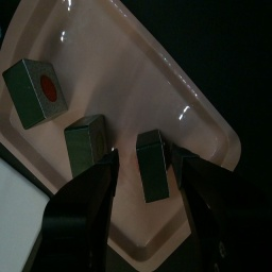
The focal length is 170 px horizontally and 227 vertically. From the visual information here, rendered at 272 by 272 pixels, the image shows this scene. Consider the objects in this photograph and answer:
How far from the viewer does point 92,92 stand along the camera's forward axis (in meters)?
0.161

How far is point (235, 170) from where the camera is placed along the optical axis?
0.164 metres

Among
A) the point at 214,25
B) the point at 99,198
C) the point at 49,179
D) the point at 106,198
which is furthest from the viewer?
the point at 49,179

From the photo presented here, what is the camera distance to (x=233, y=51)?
147 millimetres

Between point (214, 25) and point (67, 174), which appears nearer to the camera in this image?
point (214, 25)

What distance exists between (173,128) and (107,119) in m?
0.065

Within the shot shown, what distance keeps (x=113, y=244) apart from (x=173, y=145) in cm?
10.9

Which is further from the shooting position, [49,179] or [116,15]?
[49,179]

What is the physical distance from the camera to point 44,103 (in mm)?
130

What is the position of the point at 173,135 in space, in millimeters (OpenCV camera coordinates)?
(36, -1, 163)

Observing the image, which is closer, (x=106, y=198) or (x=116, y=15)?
(x=106, y=198)

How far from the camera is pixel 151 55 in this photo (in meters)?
0.149

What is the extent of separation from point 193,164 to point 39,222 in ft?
0.588

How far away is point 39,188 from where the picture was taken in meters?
0.183

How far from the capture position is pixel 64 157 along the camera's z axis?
175mm

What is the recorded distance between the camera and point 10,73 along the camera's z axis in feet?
0.405

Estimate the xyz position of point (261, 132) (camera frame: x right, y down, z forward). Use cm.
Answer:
(11.8, -0.3, 15.7)

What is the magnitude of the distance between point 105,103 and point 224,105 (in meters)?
0.113

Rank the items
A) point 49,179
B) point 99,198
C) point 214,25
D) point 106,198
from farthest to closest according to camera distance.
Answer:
point 49,179
point 214,25
point 106,198
point 99,198

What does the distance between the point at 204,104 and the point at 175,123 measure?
2.9cm

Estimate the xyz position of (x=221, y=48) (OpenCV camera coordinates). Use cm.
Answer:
(7.5, -5.9, 14.7)

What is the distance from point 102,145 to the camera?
15.3 cm

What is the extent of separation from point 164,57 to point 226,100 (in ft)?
0.218
